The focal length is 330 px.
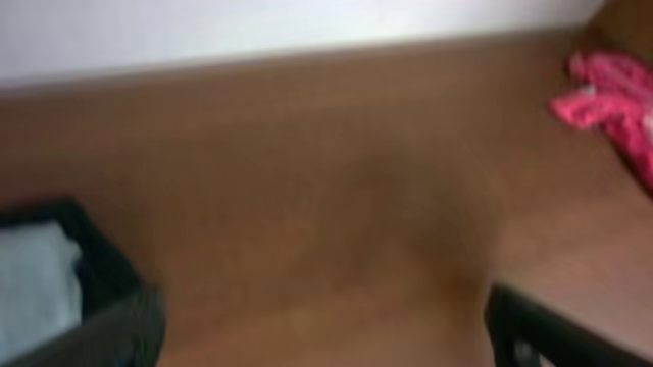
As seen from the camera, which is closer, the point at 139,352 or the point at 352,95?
the point at 139,352

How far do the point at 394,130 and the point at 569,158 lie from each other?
1.032 ft

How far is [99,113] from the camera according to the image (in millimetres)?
462

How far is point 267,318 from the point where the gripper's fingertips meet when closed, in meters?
0.290

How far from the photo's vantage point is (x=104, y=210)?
390mm

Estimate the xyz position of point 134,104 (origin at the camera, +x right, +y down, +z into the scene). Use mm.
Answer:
(-283, -117, 480)

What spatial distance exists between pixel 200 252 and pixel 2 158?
27.8cm

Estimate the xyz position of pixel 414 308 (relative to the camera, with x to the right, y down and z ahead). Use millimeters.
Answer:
(101, 145, 386)

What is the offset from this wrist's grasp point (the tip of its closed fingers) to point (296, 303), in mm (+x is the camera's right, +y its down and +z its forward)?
(-34, 99, 273)

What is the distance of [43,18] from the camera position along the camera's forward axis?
1.381 feet

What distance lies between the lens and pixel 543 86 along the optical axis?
66.5 cm

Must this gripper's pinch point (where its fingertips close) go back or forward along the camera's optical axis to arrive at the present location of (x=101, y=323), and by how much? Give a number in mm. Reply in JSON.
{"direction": "back", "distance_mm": 25}

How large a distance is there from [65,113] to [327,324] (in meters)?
0.450

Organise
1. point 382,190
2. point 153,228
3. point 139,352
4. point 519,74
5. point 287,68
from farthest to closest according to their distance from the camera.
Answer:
point 519,74, point 287,68, point 382,190, point 153,228, point 139,352

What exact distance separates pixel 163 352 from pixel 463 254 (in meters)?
0.365

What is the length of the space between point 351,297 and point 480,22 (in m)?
0.655

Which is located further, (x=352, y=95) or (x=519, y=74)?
(x=519, y=74)

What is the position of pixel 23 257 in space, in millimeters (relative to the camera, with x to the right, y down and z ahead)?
(-247, 59, 266)

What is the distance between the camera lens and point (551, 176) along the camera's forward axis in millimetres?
535

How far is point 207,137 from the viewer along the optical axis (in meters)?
0.470

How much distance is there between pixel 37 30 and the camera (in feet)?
1.406

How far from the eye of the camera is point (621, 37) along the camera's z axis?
822 millimetres

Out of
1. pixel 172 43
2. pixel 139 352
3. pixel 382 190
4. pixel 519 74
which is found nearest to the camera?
pixel 139 352

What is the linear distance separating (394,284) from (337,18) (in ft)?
1.483

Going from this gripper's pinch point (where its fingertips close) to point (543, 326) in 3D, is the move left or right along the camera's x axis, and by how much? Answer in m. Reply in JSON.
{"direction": "right", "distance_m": 0.047}

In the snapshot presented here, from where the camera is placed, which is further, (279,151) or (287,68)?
(287,68)

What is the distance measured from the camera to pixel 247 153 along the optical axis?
46.5cm
